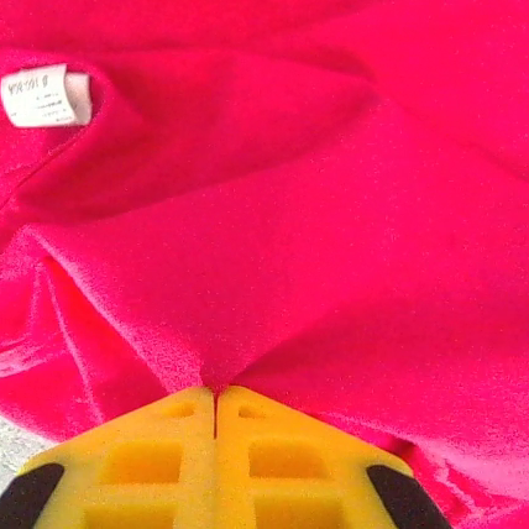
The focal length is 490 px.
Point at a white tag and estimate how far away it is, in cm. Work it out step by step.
Pixel: (41, 97)
Edge pixels: (2, 98), (88, 93)
Apparent span = √((88 - 2)² + (98 - 93)²) = 86 px
Real span ≈ 2.8 cm
Depth = focal length × real span / apparent span = 490 × 2.8 / 86 = 16.0 cm
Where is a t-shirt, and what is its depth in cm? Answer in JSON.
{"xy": [320, 202], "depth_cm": 15.0}
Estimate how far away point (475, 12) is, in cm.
16.3
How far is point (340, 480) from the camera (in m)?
0.06
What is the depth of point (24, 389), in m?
0.17
